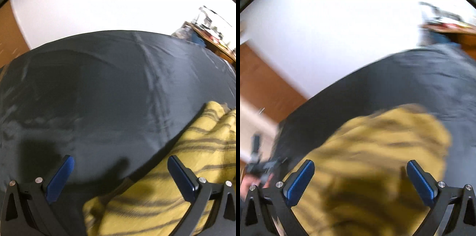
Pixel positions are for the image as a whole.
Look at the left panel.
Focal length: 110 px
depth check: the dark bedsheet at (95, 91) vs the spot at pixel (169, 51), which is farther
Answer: Probably the spot at pixel (169, 51).
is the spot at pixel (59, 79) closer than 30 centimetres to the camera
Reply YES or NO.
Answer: YES.
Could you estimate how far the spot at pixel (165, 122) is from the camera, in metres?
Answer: The depth is 0.177 metres.
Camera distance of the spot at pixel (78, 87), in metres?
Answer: 0.192 metres.
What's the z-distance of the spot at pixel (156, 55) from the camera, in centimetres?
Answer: Looks like 23.2 centimetres.
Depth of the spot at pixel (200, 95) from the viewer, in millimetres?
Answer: It's 203 millimetres away.
